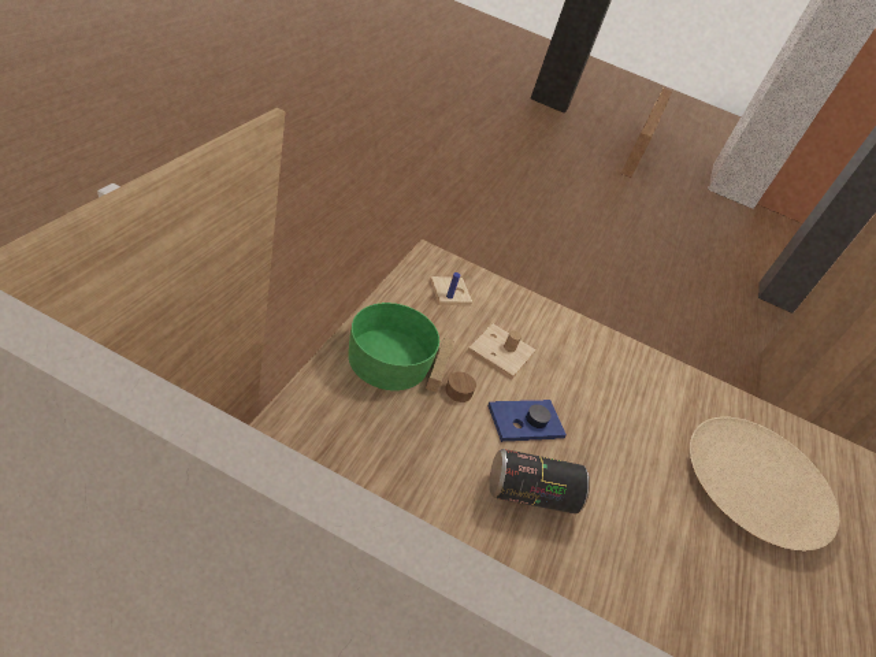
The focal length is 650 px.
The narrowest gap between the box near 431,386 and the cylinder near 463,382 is 0.4in.
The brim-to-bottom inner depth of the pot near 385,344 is 2.1in.
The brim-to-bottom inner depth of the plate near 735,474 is 0.8in.
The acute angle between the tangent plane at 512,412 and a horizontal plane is 1 degree.
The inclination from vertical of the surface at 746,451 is 89 degrees.
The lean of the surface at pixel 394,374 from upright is 3 degrees.
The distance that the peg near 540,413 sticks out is 0.6in.
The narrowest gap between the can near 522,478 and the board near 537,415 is 2.0in.
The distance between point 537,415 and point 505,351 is 5.8in.
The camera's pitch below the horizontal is 41 degrees.
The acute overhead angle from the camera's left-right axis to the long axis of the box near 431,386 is 76 degrees.
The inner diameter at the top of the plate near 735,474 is 9.2in.
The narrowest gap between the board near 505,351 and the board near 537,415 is 2.0in.
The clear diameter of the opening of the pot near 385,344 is 5.2in.
